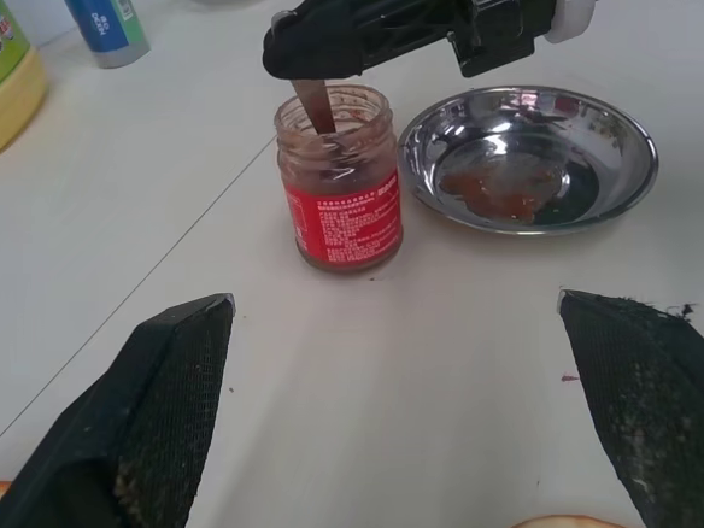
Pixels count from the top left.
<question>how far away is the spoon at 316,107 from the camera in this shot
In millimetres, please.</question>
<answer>Close to 209 millimetres.</answer>
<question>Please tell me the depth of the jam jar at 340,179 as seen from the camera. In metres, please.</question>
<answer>Maybe 0.208 metres.</answer>
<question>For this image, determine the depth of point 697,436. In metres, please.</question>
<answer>Around 0.061 metres.</answer>
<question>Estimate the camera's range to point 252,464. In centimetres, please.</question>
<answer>The camera is 18.9 centimetres from point 252,464.</answer>
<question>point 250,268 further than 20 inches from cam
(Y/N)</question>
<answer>N</answer>
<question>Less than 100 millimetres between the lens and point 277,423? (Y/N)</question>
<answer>N</answer>
